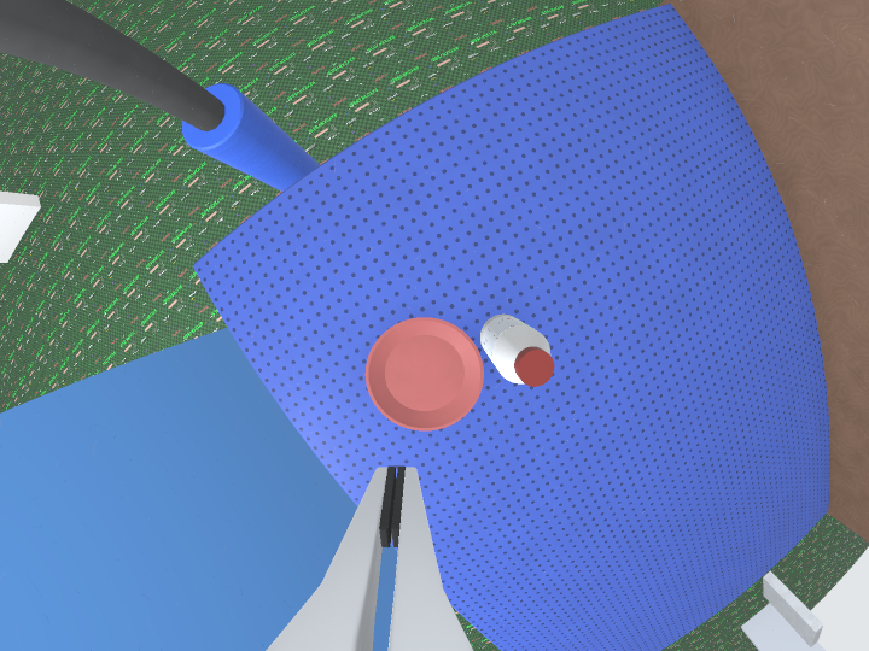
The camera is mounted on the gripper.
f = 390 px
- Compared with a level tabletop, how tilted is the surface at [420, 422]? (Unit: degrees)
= 30
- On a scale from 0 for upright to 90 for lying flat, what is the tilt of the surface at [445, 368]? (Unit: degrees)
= 90
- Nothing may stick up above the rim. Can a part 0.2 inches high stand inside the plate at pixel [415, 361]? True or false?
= true
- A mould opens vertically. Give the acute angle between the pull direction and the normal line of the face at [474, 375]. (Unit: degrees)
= 30
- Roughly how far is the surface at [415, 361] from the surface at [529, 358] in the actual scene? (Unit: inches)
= 6.6
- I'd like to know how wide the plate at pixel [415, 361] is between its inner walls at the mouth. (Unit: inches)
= 4.9
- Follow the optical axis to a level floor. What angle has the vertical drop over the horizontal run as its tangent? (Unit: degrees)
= 81
